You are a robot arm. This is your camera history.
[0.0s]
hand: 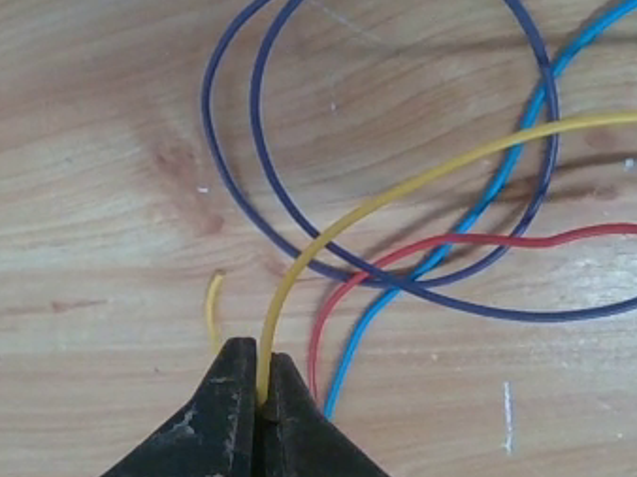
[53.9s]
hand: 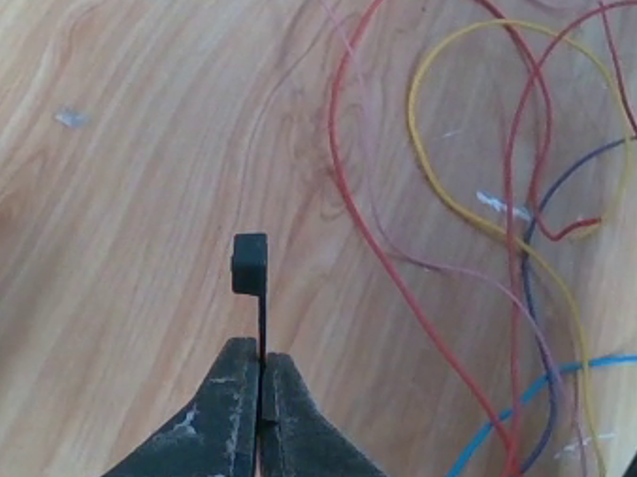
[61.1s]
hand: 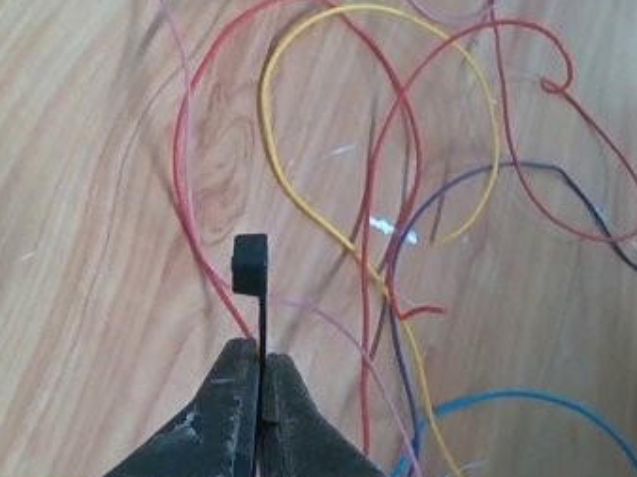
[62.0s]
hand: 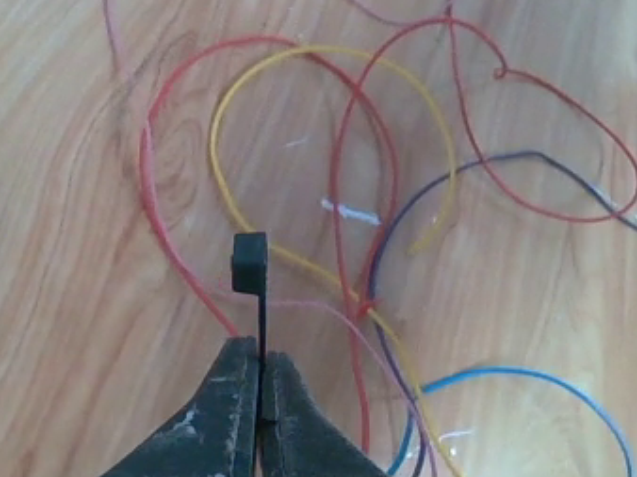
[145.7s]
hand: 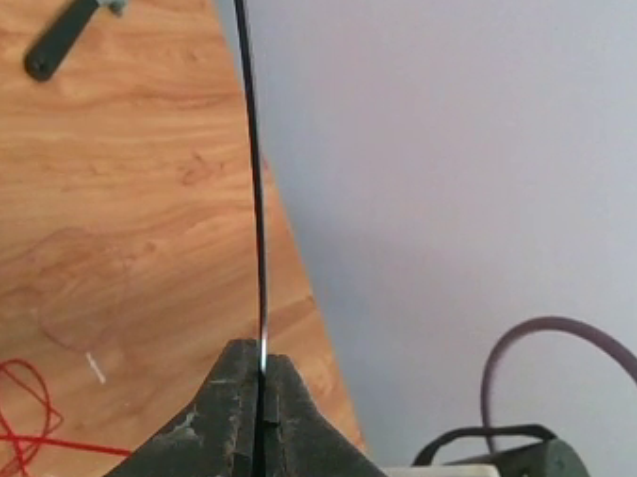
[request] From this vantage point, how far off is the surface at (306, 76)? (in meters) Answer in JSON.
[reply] {"value_m": 0.90}
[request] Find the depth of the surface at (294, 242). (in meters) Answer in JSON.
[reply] {"value_m": 0.88}
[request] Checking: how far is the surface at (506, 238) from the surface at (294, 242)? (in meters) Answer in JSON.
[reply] {"value_m": 0.24}
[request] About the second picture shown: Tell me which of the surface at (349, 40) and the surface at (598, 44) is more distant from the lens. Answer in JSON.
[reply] {"value": "surface at (598, 44)"}
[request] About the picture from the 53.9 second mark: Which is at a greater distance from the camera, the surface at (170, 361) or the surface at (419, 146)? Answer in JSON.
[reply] {"value": "surface at (419, 146)"}
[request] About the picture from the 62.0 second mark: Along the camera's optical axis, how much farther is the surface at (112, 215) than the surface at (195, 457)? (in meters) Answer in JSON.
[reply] {"value_m": 0.15}
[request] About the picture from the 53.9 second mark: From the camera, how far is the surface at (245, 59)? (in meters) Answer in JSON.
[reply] {"value_m": 0.24}
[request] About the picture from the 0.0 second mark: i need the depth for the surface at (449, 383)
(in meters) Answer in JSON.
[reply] {"value_m": 0.18}
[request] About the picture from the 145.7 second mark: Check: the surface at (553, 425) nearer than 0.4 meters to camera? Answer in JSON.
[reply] {"value": false}
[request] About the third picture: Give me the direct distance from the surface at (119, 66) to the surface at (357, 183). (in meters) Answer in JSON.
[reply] {"value_m": 0.09}
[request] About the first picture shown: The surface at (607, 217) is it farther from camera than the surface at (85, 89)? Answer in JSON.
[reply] {"value": false}
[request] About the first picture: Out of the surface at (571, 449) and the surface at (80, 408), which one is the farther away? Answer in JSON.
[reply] {"value": "surface at (80, 408)"}
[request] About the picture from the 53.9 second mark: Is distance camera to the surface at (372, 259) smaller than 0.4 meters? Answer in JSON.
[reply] {"value": true}
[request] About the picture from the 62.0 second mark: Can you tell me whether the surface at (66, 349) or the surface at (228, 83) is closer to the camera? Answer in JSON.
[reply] {"value": "surface at (66, 349)"}
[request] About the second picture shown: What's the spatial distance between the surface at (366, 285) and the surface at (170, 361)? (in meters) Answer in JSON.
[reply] {"value_m": 0.07}
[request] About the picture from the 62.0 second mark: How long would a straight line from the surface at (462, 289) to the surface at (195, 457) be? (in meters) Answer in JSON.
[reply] {"value_m": 0.22}
